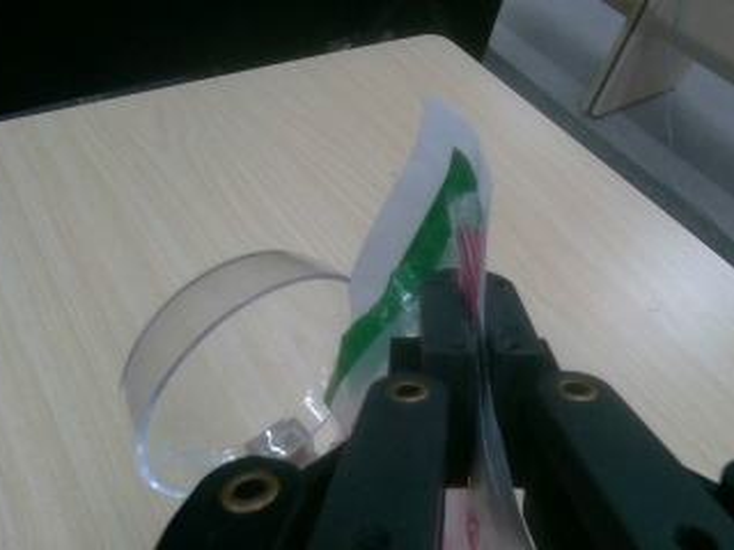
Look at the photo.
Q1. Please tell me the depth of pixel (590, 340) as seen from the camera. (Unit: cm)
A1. 34.6

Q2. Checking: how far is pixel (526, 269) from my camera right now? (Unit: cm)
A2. 38.1

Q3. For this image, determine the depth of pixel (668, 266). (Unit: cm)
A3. 40.0

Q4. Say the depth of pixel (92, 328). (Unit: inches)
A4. 12.3

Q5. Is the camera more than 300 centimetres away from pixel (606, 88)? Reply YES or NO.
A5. NO

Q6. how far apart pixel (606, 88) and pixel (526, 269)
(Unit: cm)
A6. 157.3

